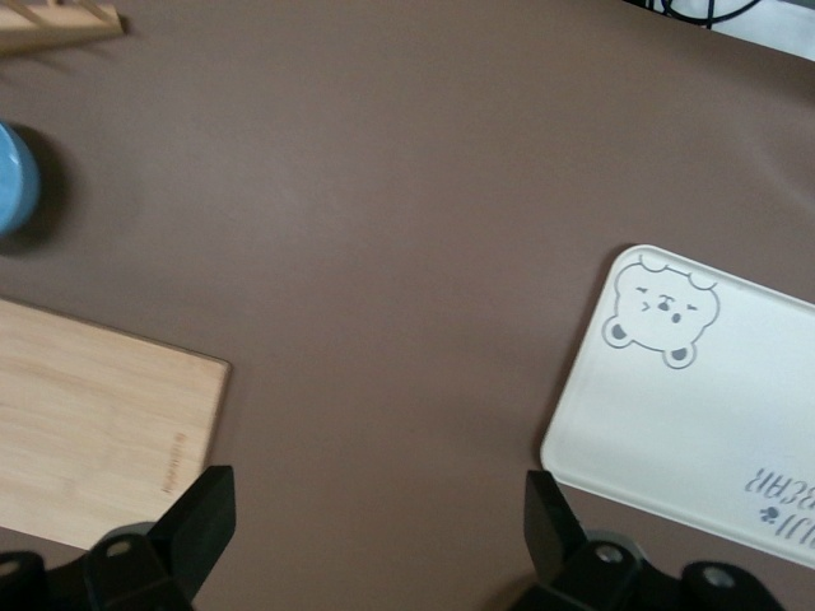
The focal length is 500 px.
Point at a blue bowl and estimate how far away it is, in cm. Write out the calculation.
Location: (18, 168)
Opposite edges: (19, 138), (19, 227)
Apparent span = 227 − 138 = 89 px
Actual span ≈ 8.3 cm
Distance = focal length × actual span ÷ apparent span = 500 × 8.3 ÷ 89 = 46.6 cm
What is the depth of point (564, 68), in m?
0.498
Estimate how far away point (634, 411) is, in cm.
52.5
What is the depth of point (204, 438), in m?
0.515
